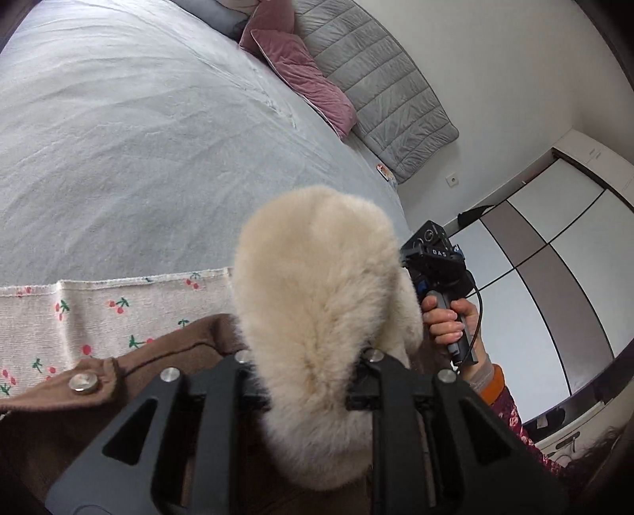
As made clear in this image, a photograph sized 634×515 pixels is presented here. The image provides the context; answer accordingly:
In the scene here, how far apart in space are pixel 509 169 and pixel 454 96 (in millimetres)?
736

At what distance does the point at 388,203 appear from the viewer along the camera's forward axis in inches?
36.84

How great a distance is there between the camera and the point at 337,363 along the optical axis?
0.075m

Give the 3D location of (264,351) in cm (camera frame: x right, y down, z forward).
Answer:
(-1.5, 3.4, 7.8)

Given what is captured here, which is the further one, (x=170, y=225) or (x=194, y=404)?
(x=170, y=225)

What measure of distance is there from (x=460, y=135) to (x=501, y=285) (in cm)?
101.2

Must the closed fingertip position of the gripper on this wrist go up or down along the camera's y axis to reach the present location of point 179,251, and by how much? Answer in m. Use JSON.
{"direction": "up", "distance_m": 0.035}

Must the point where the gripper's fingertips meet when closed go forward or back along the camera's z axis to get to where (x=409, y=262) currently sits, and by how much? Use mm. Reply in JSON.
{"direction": "forward", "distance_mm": 161}

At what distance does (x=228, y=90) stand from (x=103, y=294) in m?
0.450

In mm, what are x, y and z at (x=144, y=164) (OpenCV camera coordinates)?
(-138, -74, 162)

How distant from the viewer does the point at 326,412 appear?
0.068m

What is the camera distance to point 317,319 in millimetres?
82

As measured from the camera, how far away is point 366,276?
9.0 centimetres

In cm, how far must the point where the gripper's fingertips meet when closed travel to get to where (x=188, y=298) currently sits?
8.0

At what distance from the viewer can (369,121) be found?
1261mm

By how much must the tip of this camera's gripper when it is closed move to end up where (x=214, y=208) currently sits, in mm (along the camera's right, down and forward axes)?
(-84, -74, 76)

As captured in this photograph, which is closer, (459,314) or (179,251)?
(179,251)

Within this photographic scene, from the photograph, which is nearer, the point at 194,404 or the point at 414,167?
the point at 194,404

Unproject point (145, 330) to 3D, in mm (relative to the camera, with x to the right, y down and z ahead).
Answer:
(-94, 45, 112)

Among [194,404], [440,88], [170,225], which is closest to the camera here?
[194,404]

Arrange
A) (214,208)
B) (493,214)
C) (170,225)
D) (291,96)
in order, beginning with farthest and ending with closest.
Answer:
1. (493,214)
2. (291,96)
3. (214,208)
4. (170,225)

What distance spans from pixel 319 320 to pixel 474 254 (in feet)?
5.816

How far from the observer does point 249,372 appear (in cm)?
7.6

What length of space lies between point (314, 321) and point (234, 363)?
0.033 metres

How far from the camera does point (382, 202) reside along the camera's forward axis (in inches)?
33.57

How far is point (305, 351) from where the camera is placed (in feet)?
0.252

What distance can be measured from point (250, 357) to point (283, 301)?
0.080ft
